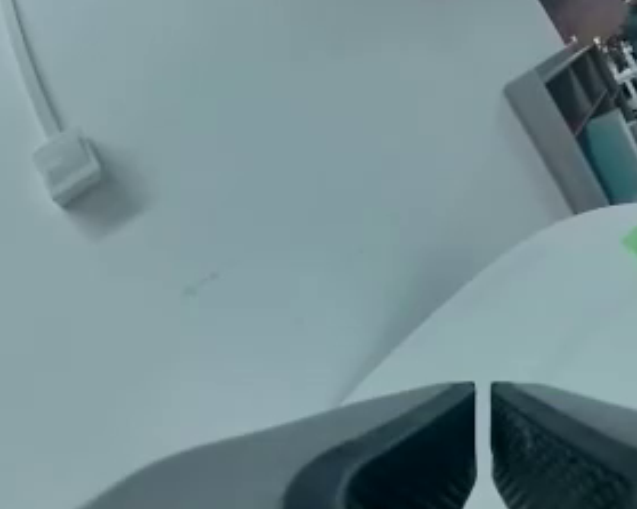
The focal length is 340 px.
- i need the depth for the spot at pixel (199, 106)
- roughly 0.636 meters
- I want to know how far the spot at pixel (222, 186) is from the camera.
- roughly 0.635 meters
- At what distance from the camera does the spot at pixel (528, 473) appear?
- roughly 0.075 meters
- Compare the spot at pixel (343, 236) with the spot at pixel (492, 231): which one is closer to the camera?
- the spot at pixel (343, 236)
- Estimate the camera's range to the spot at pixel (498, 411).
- roughly 0.090 meters
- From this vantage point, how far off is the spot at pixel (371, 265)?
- roughly 0.707 meters
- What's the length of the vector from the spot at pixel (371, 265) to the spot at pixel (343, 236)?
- roughly 0.082 meters
